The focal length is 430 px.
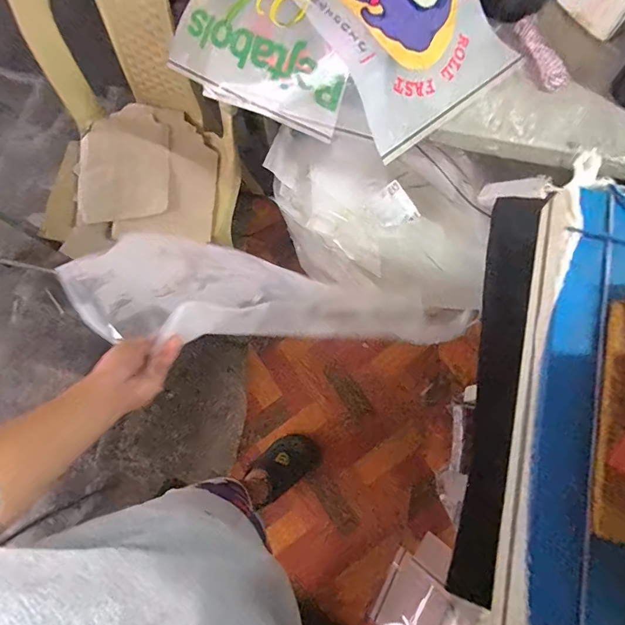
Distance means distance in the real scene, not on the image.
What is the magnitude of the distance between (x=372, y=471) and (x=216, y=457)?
1.551 ft

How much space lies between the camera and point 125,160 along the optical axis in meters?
1.031

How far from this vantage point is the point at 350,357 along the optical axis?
1.361 m

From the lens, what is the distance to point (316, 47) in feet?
2.086

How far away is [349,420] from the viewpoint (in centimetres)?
132.4

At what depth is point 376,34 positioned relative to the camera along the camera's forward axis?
596 mm

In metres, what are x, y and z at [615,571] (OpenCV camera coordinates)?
(0.197, 0.169, 0.281)

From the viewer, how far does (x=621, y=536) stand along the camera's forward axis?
11.09 inches

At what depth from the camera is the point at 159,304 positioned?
62.6 cm

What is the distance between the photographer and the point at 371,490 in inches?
49.33

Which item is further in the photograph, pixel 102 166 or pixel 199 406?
pixel 199 406

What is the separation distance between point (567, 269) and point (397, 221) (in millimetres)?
622

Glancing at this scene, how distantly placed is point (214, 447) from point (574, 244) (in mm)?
1201

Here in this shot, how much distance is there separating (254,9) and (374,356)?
961 millimetres

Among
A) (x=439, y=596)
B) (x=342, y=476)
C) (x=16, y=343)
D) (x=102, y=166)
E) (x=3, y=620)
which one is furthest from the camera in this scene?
(x=16, y=343)

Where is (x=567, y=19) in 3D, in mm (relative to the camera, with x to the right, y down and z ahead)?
(422, -485, 714)

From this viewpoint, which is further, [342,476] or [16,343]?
[16,343]

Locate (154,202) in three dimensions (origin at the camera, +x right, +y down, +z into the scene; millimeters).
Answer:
(-361, -251, 984)

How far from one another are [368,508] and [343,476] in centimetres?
11.1

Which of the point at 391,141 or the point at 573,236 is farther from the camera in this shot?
the point at 391,141

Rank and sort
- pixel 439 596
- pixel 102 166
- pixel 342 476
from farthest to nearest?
pixel 342 476, pixel 102 166, pixel 439 596

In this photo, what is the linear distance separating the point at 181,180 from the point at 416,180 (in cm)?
55.4

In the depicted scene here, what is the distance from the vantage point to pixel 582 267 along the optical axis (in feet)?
1.102
